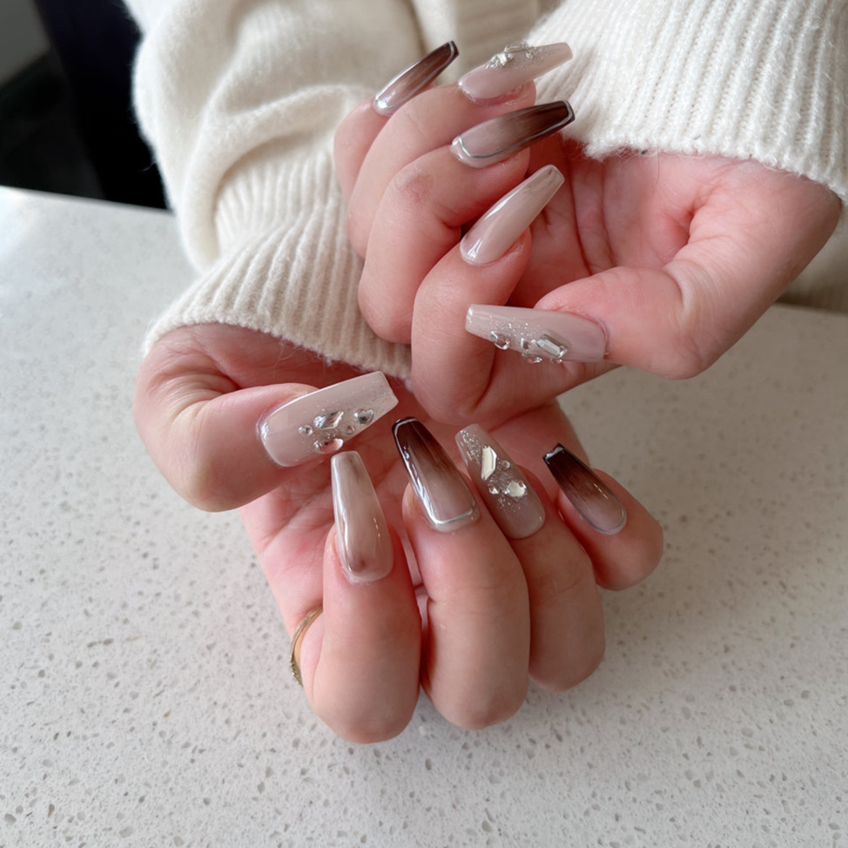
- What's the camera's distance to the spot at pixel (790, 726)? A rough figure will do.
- 8 inches.
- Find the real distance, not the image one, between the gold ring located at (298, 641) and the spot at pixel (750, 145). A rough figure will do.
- 5 inches.
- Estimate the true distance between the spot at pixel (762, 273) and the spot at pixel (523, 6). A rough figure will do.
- 6 inches.
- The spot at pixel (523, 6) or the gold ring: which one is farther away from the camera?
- The spot at pixel (523, 6).
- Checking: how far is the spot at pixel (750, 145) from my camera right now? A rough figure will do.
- 8 inches.
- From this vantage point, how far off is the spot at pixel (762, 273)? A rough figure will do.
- 7 inches.
